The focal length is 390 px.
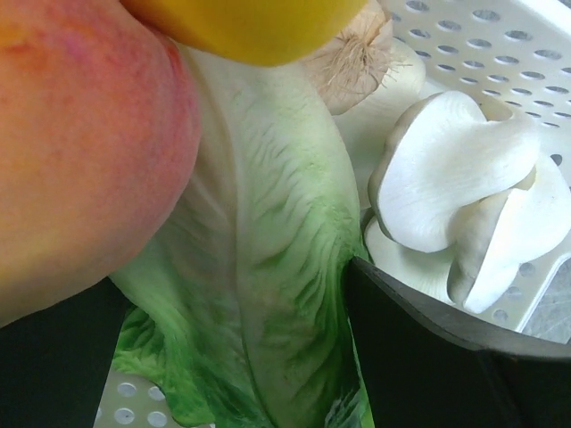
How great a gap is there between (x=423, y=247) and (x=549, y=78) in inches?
3.17

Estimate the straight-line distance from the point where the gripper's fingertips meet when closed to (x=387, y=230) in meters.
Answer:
0.060

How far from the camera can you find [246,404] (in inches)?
4.59

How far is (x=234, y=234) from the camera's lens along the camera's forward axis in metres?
0.104

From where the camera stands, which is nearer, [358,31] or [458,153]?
[358,31]

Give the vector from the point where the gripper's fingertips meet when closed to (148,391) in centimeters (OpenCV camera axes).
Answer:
(-5.7, 8.0, 5.7)

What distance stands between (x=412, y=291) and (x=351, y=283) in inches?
0.97

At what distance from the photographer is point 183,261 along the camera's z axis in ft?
0.350

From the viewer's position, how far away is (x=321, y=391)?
0.117 metres

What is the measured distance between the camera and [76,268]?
0.066 m

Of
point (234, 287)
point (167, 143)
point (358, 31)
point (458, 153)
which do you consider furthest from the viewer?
point (458, 153)

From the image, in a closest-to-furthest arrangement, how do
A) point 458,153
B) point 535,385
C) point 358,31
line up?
point 535,385 < point 358,31 < point 458,153

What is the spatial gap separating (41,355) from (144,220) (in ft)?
0.135

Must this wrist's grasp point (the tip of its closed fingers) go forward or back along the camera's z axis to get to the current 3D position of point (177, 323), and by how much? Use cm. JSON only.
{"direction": "back", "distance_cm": 3.3}

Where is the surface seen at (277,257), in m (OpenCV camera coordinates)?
(-0.002, 0.012, 0.110)

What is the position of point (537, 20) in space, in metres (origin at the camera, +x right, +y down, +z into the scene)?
(0.077, -0.060, 0.124)

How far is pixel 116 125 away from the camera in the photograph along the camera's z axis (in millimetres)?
65

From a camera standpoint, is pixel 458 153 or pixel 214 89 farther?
pixel 458 153

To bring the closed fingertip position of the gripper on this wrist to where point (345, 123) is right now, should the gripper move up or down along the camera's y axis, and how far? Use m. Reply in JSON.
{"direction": "up", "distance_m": 0.055}

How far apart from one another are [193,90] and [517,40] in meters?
0.116

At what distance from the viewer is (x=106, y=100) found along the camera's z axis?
6.3cm

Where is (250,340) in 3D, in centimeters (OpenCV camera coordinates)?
(-1.0, 3.7, 11.1)

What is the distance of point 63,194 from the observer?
0.198ft

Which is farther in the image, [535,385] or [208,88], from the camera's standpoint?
[208,88]

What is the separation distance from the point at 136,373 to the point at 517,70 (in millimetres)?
222

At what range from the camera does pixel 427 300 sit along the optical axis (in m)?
0.100
